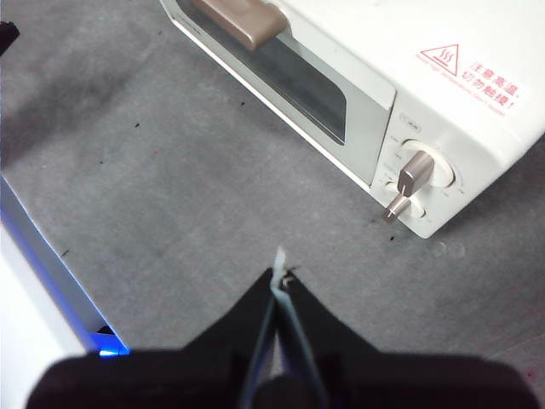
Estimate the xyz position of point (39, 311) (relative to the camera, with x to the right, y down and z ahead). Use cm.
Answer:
(-24.5, 11.1, 39.4)

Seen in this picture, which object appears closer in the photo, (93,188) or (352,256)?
(352,256)

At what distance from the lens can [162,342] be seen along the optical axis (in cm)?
36.8

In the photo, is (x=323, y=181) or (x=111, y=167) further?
(x=111, y=167)

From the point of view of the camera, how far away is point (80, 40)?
487mm

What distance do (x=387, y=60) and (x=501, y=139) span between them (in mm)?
67

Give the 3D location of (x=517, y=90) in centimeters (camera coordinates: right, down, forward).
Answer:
(11.2, -5.3, 18.1)

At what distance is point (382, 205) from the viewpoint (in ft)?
1.141

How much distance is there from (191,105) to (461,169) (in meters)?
0.321

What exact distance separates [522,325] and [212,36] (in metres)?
0.387

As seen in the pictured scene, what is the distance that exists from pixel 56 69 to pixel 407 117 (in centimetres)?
45.6

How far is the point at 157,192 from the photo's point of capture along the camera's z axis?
41.4 centimetres

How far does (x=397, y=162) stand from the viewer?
0.256 m

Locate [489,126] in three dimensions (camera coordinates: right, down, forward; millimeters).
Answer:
(97, -35, 178)

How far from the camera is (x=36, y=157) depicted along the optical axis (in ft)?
1.464

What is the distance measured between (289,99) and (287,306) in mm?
274

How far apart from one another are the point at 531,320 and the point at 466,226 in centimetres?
9.5

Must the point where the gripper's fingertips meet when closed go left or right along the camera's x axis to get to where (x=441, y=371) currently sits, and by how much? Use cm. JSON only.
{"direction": "right", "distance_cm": 2.3}

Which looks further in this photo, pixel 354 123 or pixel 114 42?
pixel 114 42

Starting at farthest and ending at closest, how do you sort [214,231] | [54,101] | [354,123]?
1. [54,101]
2. [214,231]
3. [354,123]

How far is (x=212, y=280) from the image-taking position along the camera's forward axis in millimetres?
379

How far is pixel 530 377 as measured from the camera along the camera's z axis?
12.64 inches

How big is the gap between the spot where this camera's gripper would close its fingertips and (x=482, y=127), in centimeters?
12.1

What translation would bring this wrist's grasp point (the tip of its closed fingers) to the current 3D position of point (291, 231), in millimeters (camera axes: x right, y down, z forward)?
(13, 2, 249)

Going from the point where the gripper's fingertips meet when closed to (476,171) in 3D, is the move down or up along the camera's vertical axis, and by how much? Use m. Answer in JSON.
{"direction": "up", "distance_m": 0.042}

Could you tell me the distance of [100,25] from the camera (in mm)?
490

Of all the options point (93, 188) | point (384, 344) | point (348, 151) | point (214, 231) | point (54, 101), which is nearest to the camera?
point (348, 151)
